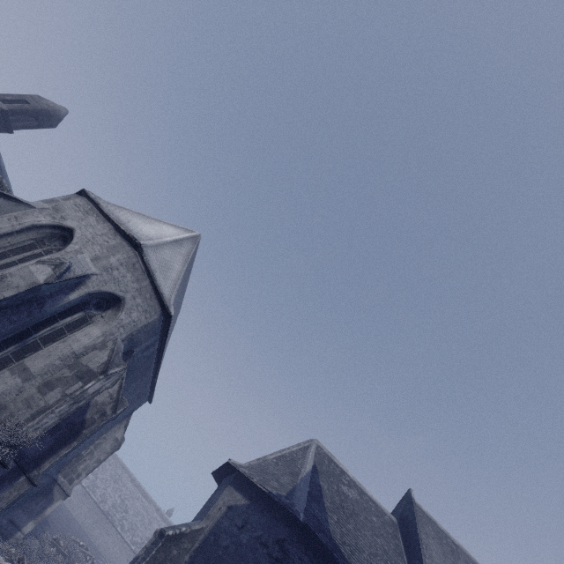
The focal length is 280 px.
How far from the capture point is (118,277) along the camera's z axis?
8977 millimetres

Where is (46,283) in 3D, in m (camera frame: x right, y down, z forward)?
(-5.66, 0.03, 6.77)

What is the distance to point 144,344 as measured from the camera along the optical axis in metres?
11.0

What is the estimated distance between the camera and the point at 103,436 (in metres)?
15.2

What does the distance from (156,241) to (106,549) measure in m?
56.9

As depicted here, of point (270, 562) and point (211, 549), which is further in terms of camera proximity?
point (211, 549)

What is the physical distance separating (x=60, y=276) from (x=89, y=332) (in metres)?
2.43

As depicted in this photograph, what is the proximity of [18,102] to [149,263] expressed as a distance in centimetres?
1664

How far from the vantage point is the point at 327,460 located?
15430 mm

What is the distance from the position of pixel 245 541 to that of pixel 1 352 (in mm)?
10247

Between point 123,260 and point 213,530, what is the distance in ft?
35.4

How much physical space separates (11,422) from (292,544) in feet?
32.4

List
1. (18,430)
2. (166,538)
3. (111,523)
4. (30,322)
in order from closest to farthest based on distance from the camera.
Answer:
(18,430)
(30,322)
(166,538)
(111,523)

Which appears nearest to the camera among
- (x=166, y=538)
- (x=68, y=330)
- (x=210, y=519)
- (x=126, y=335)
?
(x=68, y=330)

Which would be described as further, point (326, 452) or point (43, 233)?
point (326, 452)

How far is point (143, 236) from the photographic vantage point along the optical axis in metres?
10.2

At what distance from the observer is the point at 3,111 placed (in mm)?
15602

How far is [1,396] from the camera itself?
7.06 m

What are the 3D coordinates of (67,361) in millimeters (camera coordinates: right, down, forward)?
(-6183, 2298, 8125)

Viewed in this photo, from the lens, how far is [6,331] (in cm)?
710

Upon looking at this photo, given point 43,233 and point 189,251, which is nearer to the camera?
point 43,233

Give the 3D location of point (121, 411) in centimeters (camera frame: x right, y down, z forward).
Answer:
(-605, 489, 1061)

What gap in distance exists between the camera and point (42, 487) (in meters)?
13.1
